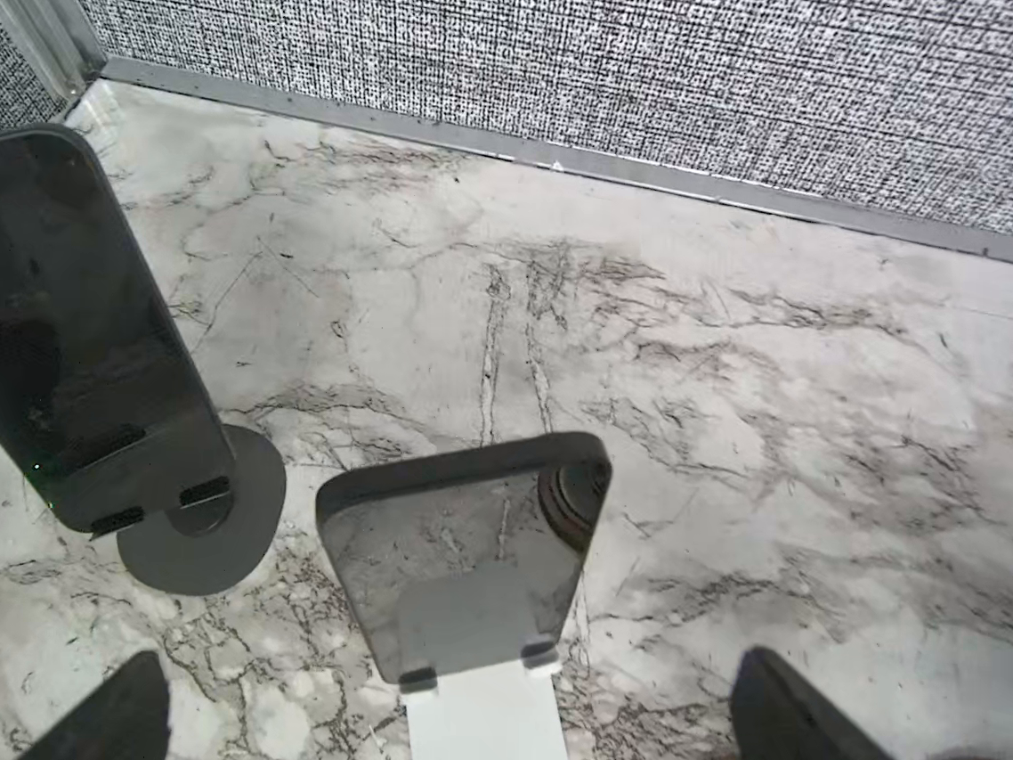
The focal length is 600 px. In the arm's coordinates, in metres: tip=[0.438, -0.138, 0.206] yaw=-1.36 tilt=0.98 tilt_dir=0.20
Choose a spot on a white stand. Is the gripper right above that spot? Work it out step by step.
White stand: at (491, 758)
Going straight down, the gripper lands at: (433, 701)
Offset right in the image: about 0.024 m
Offset up in the image: about -0.020 m
Image right, in the arm's axes = (cos(yaw), sin(yaw)) = (cos(-1.36), sin(-1.36)) = (0.209, -0.978)
Image up, in the arm's axes = (-sin(yaw), cos(yaw)) = (0.978, 0.209)
Move = offset right * image right + offset up * image up = 0.024 * (0.209, -0.978) + (-0.020) * (0.978, 0.209) = (-0.015, -0.028) m
New position = tip + move = (0.438, -0.138) + (-0.015, -0.028) = (0.423, -0.166) m
Length of the move = sqrt((-0.015)^2 + (-0.028)^2) = 0.032 m
Lined up (within 0.02 m)? 0.032 >= 0.02, so no
